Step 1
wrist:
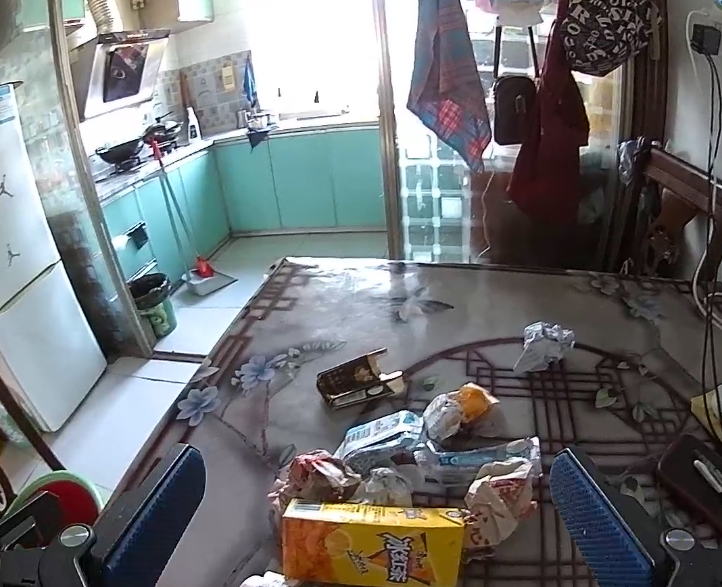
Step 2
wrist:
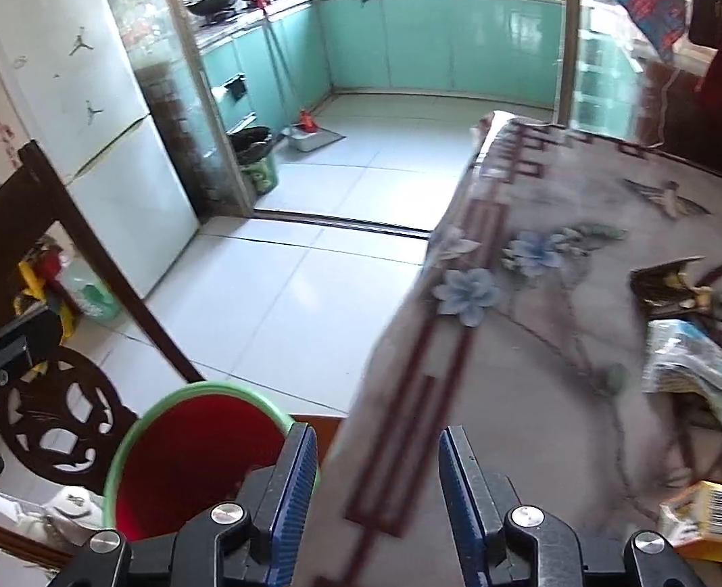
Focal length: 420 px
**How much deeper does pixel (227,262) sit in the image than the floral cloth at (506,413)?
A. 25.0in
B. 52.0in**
B. 52.0in

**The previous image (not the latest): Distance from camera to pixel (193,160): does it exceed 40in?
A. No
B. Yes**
B. Yes

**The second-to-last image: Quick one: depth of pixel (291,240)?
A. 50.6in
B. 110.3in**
B. 110.3in

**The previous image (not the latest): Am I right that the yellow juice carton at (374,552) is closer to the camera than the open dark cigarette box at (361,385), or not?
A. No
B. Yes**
B. Yes

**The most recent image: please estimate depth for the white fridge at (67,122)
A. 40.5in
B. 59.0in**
A. 40.5in

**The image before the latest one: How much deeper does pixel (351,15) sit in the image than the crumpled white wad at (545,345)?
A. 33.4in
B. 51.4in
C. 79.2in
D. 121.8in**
C. 79.2in

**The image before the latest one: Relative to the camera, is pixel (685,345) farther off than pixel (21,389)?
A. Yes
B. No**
B. No

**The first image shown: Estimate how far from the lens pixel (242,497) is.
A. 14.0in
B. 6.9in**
A. 14.0in

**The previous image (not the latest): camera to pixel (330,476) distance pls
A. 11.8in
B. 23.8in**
A. 11.8in

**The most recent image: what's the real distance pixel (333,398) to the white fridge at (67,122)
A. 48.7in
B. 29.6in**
A. 48.7in

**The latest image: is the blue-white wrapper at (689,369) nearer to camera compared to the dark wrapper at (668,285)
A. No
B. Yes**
B. Yes

